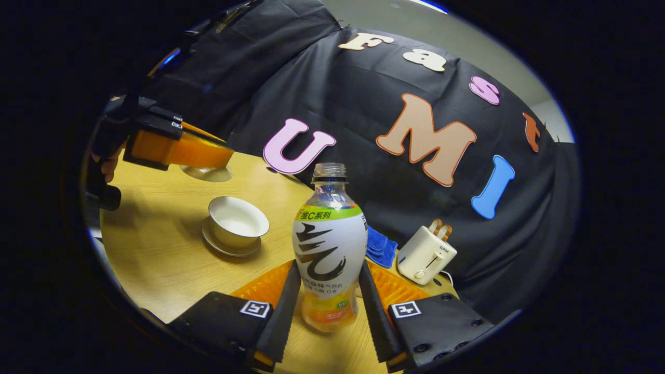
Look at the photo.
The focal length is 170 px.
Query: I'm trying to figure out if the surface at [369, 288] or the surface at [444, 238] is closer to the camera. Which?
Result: surface at [369, 288]
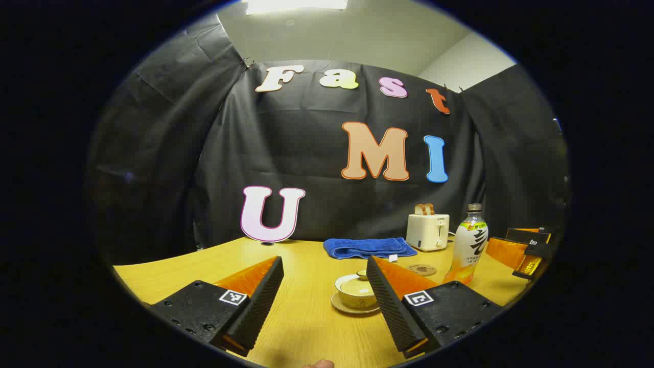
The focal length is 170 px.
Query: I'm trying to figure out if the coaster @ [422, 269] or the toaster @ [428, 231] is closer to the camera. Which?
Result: coaster
